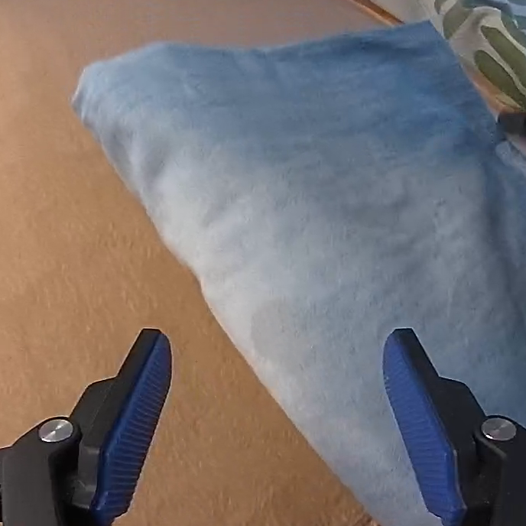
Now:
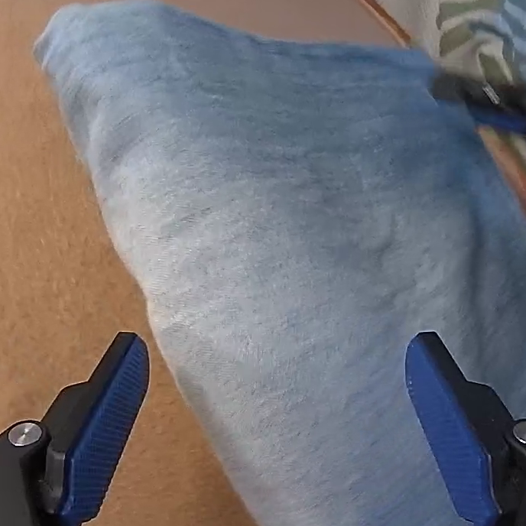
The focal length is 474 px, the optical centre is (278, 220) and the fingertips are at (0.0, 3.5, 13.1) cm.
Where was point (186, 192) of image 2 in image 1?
[215, 186]
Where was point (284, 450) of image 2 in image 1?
[330, 377]
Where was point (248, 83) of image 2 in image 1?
[256, 92]
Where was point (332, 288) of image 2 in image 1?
[352, 241]
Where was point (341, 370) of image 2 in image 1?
[368, 306]
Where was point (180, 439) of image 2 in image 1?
[247, 396]
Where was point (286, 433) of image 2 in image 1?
[329, 361]
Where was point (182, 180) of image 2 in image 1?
[210, 178]
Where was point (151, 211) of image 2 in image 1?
[190, 208]
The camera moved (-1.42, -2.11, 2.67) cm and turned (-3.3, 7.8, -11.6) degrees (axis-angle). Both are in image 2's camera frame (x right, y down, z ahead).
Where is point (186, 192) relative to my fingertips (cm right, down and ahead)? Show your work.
Match in image 1: (215, 186)
Lens distortion: small
Corrected for the turn = (215, 186) rotated by (3.3, -7.8, 11.6) degrees = (159, 138)
Parallax in y = 138 - 192 = -54 px
Pixels from centre = 138 - 220 = -82 px
Depth = (focal length × move down - pixels from centre × move ahead) / parallax = (474 × (-2.11) - (-82) × 2.67) / (-54) = (-1000.14 - (-218.94)) / (-54) = -781.2 / (-54) = 14.5 cm
Right of the camera = (x - centre x) × depth / focal length = (186 - 278) × 14.5 / 474 = -2.8 cm
Down from the camera = (y - centre y) × depth / focal length = (192 - 220) × 14.5 / 474 = -0.9 cm
From the fingertips = (right, down, depth) - fingertips = (-2.8, -0.9, 14.5) - (0.0, 3.5, 13.1) = (-2.8, -4.4, 1.4) cm
Between the fingers? no
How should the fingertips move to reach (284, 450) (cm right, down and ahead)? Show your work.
Match in image 1: (330, 377)
Lens distortion: too large to triangulate
Depth ≈ 11.5 cm
Right of the camera ≈ 0.2 cm
Down from the camera ≈ 6.1 cm
From the fingertips = (right, down, depth) - fingertips = (0.2, 6.1, 11.5) - (0.0, 3.5, 13.1) = (0.2, 2.6, -1.6) cm
Between the fingers? no
